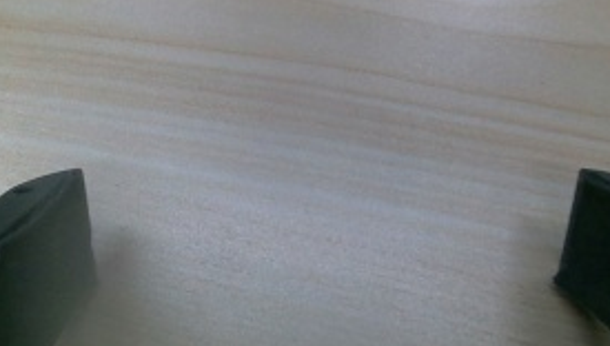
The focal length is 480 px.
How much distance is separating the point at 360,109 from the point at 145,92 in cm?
5.1

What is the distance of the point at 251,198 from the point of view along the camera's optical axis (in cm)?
10.4

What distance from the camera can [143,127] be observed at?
109 mm

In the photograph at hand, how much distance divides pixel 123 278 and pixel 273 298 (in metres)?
0.030

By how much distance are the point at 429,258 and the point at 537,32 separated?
69mm

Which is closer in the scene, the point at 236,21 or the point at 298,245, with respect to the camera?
the point at 298,245

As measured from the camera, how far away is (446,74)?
0.390 ft

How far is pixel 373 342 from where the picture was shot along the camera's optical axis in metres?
0.093

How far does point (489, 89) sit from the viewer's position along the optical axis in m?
0.118

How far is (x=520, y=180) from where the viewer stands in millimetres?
108

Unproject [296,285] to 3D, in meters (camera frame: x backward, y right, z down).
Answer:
(-0.097, -0.002, 0.022)

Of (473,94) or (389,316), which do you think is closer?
(389,316)

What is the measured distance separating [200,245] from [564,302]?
0.073 meters

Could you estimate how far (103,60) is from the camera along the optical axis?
0.116m

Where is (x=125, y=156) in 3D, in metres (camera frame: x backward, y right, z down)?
(-0.106, -0.040, -0.004)

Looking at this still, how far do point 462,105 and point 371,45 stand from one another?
2.7 centimetres

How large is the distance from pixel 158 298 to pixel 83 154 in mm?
37

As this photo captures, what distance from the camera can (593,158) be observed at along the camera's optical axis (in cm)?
11.1

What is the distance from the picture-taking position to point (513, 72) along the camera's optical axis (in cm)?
12.0

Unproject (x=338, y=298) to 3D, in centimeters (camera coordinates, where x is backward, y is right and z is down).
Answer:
(-9.6, 0.6, 2.5)
